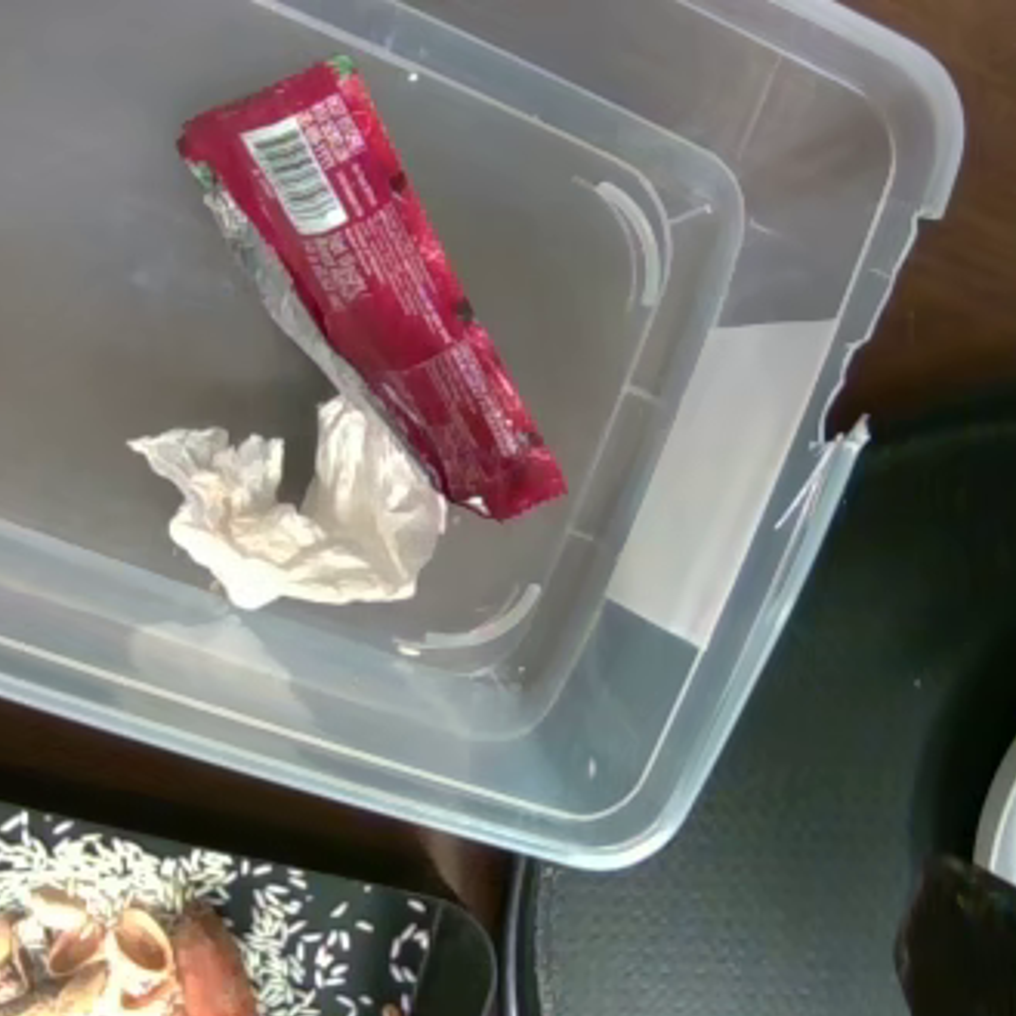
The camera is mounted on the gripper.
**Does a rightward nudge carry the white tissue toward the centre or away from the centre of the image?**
Toward the centre

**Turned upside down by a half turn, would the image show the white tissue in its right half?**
Yes

